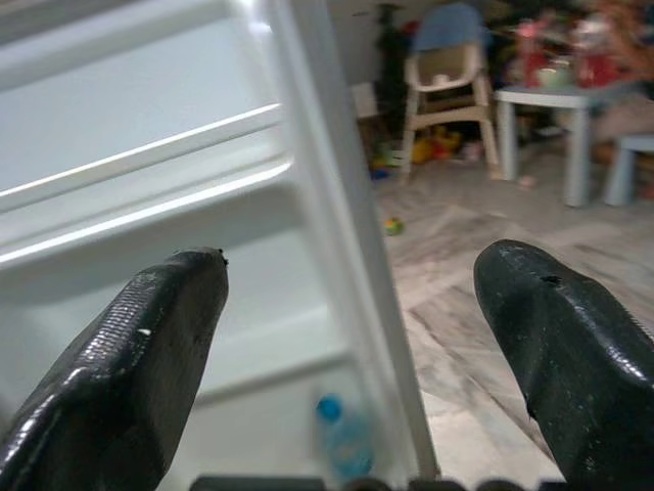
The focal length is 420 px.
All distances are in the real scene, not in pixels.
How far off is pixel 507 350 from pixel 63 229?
0.411 m

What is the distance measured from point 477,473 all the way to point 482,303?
946 millimetres

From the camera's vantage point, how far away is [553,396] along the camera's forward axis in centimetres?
7.3

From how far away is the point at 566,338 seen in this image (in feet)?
0.226

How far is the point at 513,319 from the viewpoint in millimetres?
86

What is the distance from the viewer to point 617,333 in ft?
0.206

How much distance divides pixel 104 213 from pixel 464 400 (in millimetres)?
900

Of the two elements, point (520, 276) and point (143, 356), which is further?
point (520, 276)

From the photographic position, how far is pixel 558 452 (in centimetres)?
7.2

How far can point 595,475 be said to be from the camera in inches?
2.54

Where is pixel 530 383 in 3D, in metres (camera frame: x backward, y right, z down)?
(-0.080, 0.039, 0.027)

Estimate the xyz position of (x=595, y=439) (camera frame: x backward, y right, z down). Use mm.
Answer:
(-64, 41, 30)

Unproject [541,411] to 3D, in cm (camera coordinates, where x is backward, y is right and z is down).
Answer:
(-7.8, 3.9, 3.1)

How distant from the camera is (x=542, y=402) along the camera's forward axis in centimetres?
7.7

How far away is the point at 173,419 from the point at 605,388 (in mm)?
70

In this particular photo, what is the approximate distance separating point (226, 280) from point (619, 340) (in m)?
0.083

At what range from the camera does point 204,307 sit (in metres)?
0.087

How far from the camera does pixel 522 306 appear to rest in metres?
0.082
